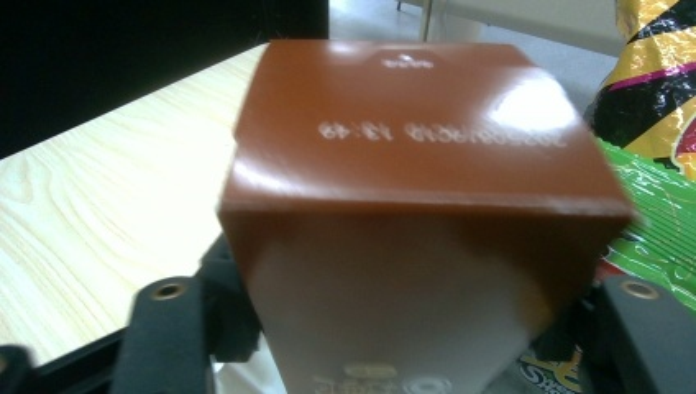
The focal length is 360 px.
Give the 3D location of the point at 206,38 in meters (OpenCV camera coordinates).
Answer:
(-0.457, -0.520, 1.147)

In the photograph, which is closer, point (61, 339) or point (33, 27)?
point (61, 339)

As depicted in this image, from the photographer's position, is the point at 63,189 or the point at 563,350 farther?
the point at 63,189

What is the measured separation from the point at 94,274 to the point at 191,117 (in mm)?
198

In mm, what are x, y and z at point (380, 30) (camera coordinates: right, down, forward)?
(201, -1024, 2157)

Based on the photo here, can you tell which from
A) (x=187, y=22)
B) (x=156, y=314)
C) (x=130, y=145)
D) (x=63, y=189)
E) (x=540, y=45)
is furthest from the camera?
(x=540, y=45)

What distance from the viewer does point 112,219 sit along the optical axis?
0.29 m

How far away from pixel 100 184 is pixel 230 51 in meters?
1.09

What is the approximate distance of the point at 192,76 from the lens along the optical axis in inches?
17.74

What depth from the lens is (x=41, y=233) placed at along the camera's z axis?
280 millimetres

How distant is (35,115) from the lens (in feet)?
2.72

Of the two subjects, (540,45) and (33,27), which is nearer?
(33,27)

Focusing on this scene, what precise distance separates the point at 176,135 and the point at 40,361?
22.5 cm

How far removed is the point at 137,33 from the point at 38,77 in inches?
10.39

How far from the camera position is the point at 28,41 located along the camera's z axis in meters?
0.77

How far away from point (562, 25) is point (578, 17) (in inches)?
2.11

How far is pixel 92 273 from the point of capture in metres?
0.26

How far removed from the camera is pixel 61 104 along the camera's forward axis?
0.86 metres

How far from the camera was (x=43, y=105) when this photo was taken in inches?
32.76

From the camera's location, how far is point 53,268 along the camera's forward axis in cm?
25.8

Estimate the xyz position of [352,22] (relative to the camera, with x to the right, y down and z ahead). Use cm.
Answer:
(3.3, -111.3, 223.4)

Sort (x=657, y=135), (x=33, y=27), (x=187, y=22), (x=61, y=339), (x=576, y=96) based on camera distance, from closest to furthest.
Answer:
1. (x=657, y=135)
2. (x=61, y=339)
3. (x=33, y=27)
4. (x=187, y=22)
5. (x=576, y=96)

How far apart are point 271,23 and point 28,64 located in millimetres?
779
